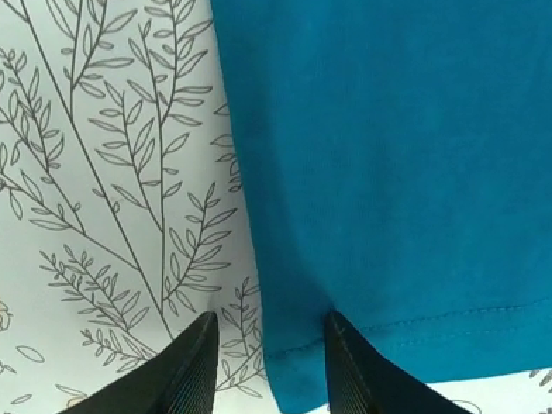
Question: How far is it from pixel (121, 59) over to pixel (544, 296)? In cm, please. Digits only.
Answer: 11.9

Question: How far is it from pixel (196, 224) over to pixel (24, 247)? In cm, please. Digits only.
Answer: 4.4

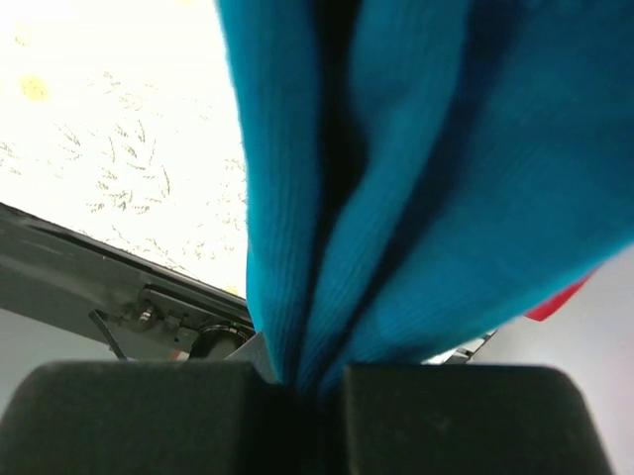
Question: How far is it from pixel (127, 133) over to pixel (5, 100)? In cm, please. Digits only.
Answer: 9.4

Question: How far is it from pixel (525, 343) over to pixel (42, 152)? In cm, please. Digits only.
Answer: 48.6

